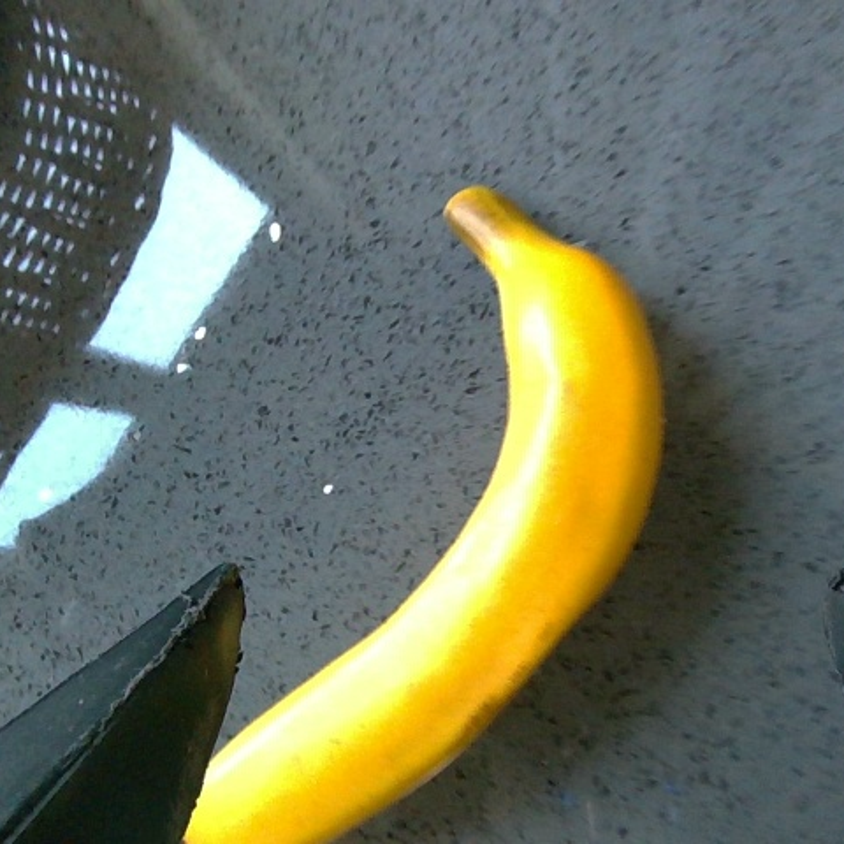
Aligning the TCP with the banana located at (384,716) requires a shift to the left.
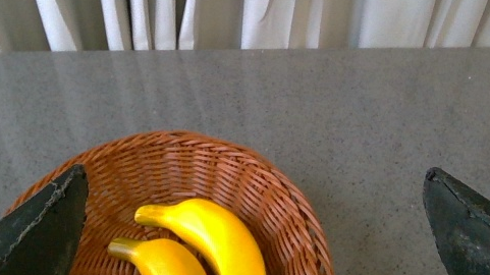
Aligning the TCP with the brown wicker basket located at (139,169) requires a shift to the left.
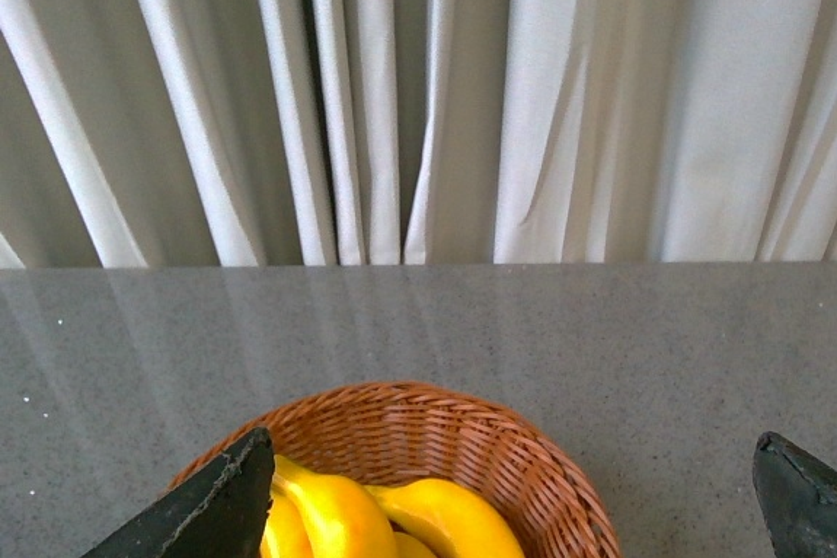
Aligning the TCP with the banana located at (441,513) requires a shift to the left.
